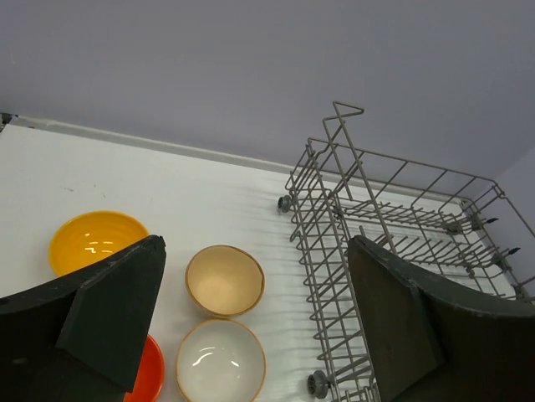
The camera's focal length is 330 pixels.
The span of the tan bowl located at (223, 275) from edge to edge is 110 mm.
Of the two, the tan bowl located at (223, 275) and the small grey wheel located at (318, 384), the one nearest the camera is the small grey wheel.
